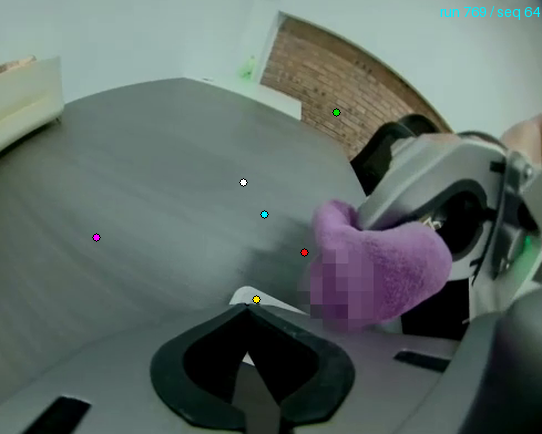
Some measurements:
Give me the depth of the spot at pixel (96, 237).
9.6 centimeters

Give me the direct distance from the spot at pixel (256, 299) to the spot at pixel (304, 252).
8.7 centimeters

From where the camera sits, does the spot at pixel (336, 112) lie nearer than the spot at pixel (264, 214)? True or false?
false

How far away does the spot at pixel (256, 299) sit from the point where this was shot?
12.1 centimeters

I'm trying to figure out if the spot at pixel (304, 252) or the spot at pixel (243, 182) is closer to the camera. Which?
the spot at pixel (304, 252)

